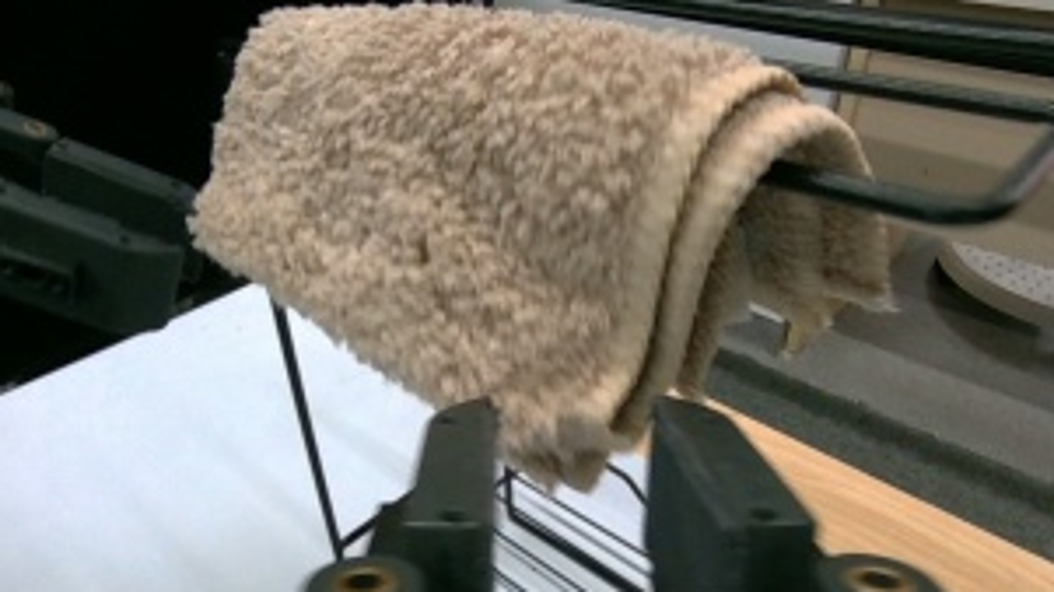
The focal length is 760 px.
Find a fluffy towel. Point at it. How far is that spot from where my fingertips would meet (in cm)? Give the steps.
Where the fingertips would meet: pixel (566, 453), depth ≈ 11.2 cm
Fluffy towel: pixel (484, 194), depth ≈ 13.5 cm
Ahead = object depth - fingertip depth = 13.5 - 11.2 = 2.3 cm
Right of the fingertips ≈ -1.3 cm
Down from the fingertips ≈ -4.5 cm
Total distance = √(ahead² + right² + down²) = √(2.3² + (-1.3)² + (-4.5)²) = 5.2 cm
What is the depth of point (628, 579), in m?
0.385
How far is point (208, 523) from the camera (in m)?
0.424
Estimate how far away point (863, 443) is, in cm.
136.7
